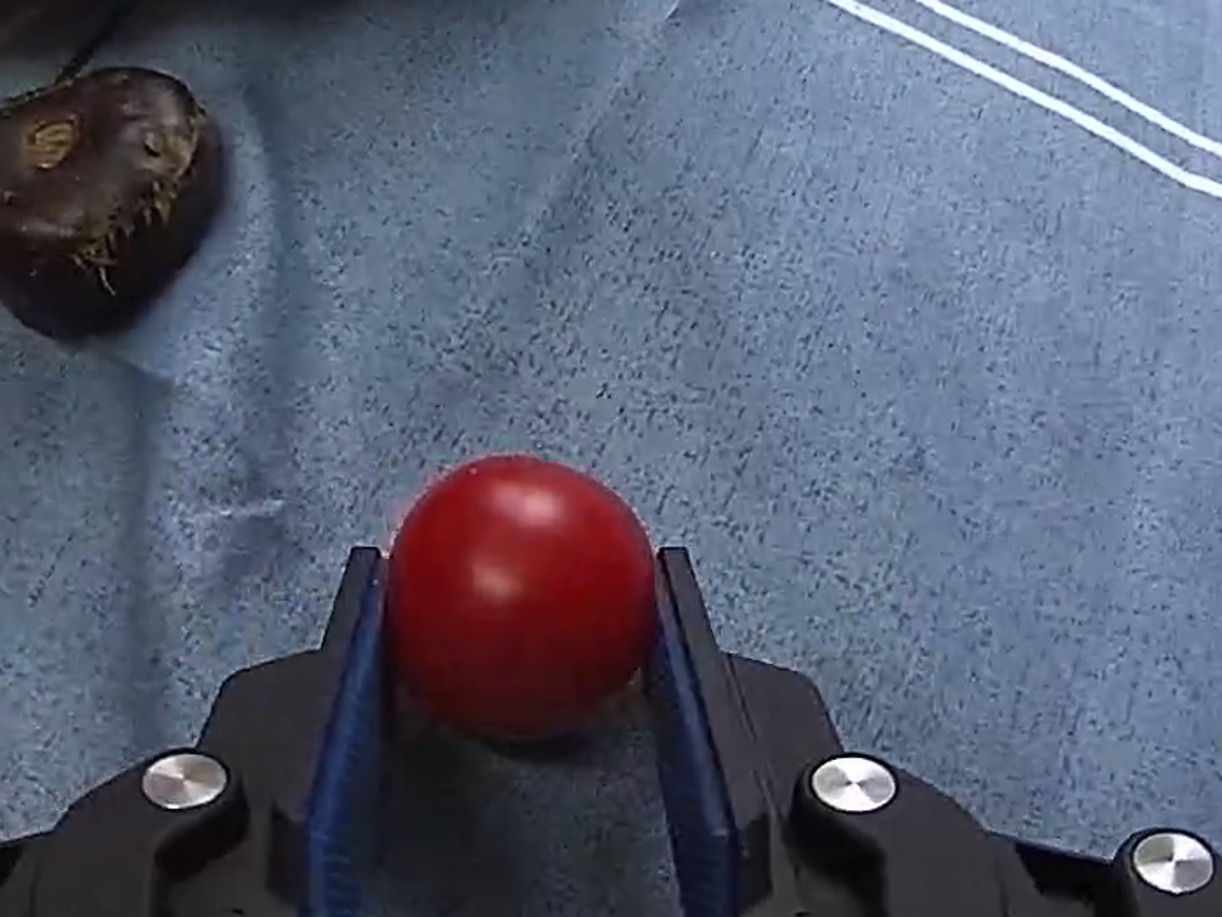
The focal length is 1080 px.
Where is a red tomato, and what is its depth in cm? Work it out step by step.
Location: (519, 573)
Endpoints: (519, 456), (519, 739)
Span in the image = 739 - 456 = 283 px
Real span ≈ 3.0 cm
Distance = focal length * real span / span in the image = 1080 * 3.0 / 283 = 11.4 cm
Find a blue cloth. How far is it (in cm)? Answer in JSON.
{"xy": [1034, 140], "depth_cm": 18.1}
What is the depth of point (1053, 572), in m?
0.134
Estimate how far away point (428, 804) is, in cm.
11.5
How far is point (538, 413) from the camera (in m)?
0.145
